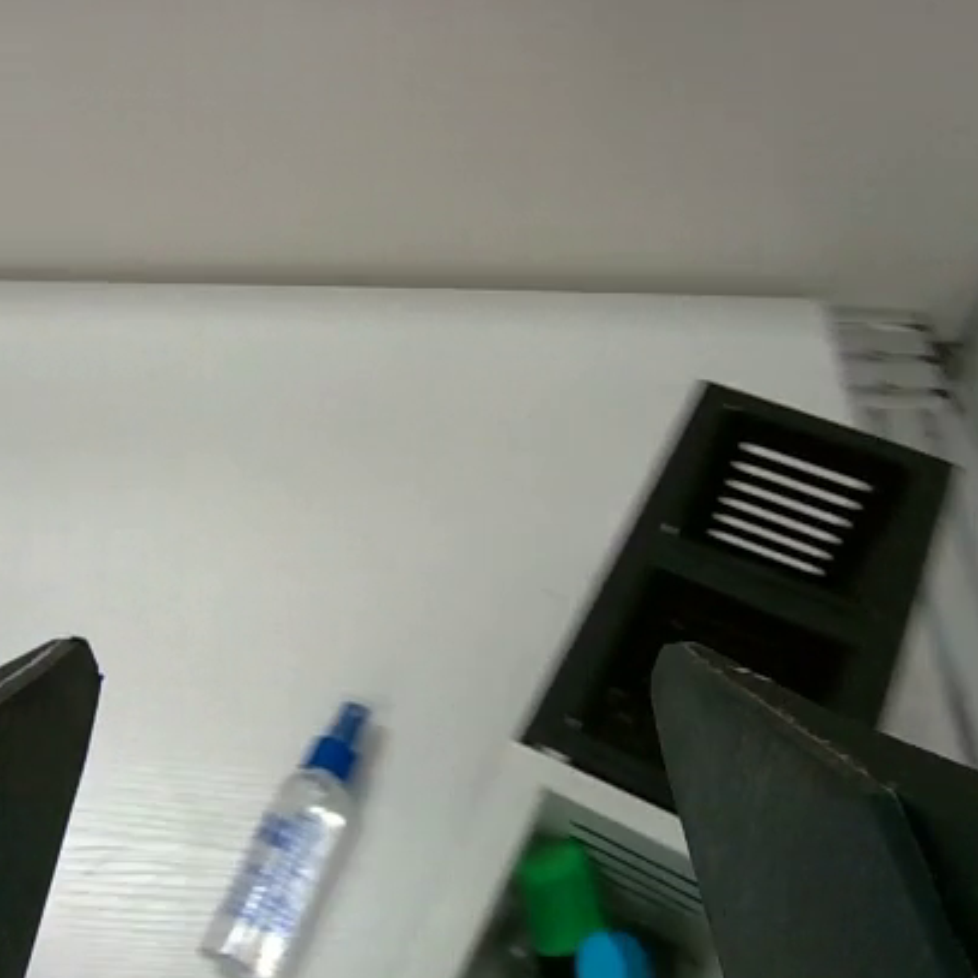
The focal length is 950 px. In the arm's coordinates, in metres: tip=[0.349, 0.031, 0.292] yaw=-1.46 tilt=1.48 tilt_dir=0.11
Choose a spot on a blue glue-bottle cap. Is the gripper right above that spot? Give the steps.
Blue glue-bottle cap: pixel (337, 750)
Spot straight below the gripper: (411, 927)
Gap right in the picture ≈ -0.035 m
Gap up in the picture ≈ 0.101 m
Picture right, in the arm's axes = (cos(yaw), sin(yaw)) = (cos(-1.46), sin(-1.46)) = (0.111, -0.994)
Picture up, in the arm's axes = (-sin(yaw), cos(yaw)) = (0.994, 0.111)
Move = gap right · picture right + gap up · picture up = -0.035 · (0.111, -0.994) + 0.101 · (0.994, 0.111) = (0.097, 0.046) m
New position = tip + move = (0.349, 0.031) + (0.097, 0.046) = (0.446, 0.077) m
Distance to move = √(0.097² + 0.046²) = 0.107 m
Lined up (within 0.02 m)? 0.107 ≥ 0.02, so no
